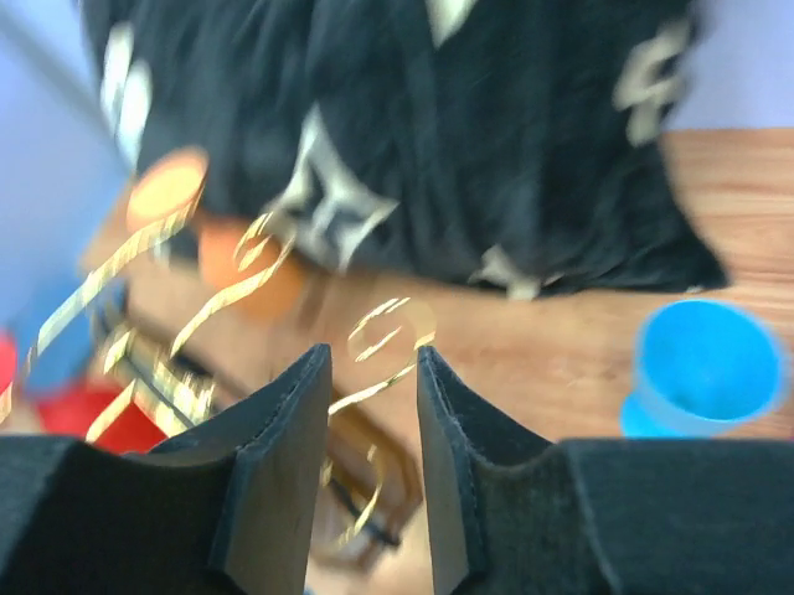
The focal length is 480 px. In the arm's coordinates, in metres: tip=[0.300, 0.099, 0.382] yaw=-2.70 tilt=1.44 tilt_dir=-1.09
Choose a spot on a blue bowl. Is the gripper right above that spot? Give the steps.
Blue bowl: at (710, 365)
Going straight down, the gripper lands at: (496, 520)
Error right in the picture ≈ 0.178 m
Error up in the picture ≈ 0.084 m
Picture right, in the arm's axes = (cos(yaw), sin(yaw)) = (cos(-2.70), sin(-2.70)) = (-0.904, -0.427)
Picture up, in the arm's axes = (-sin(yaw), cos(yaw)) = (0.427, -0.904)
Move = error right · picture right + error up · picture up = 0.178 · (-0.904, -0.427) + 0.084 · (0.427, -0.904) = (-0.125, -0.152) m
Goal = tip + move = (0.300, 0.099) + (-0.125, -0.152) = (0.175, -0.053) m
Length of the move = √((-0.125)² + (-0.152)²) = 0.197 m
Lined up (within 0.02 m)? 0.197 ≥ 0.02, so no
